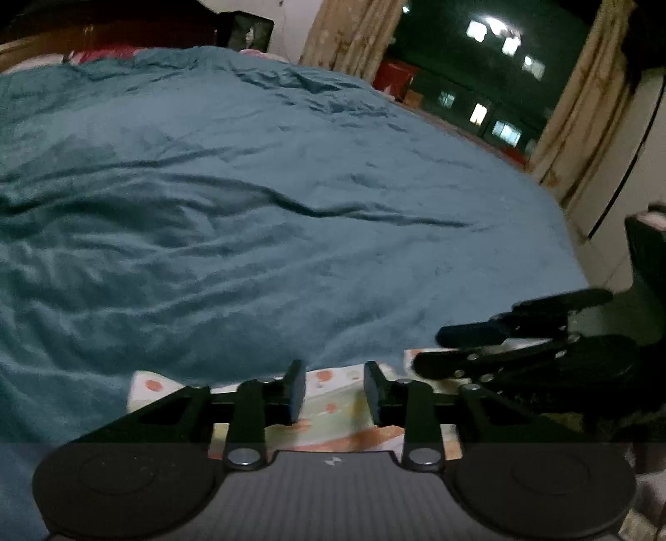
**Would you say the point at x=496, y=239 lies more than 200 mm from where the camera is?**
yes

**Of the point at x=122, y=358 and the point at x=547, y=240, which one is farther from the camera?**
the point at x=547, y=240

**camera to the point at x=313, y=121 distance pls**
approx. 648 mm

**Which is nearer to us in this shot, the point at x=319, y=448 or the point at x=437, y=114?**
the point at x=319, y=448

